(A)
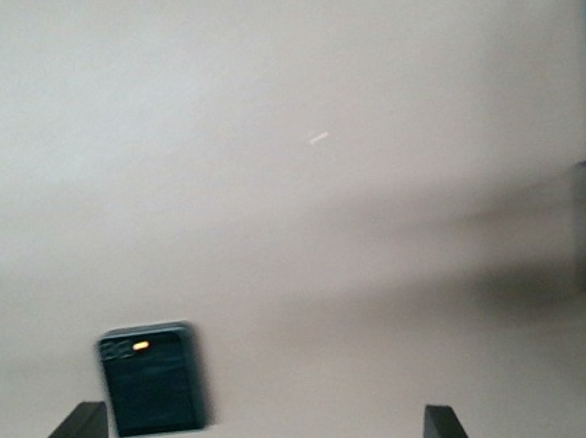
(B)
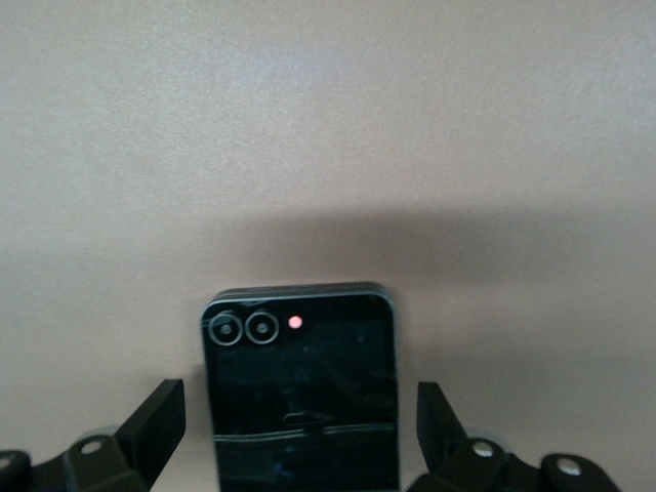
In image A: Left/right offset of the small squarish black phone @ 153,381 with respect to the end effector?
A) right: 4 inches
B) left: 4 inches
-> B
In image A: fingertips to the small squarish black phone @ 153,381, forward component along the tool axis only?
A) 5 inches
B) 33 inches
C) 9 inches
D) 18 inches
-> C
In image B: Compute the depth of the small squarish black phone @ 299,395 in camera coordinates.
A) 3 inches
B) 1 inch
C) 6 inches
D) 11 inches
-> C
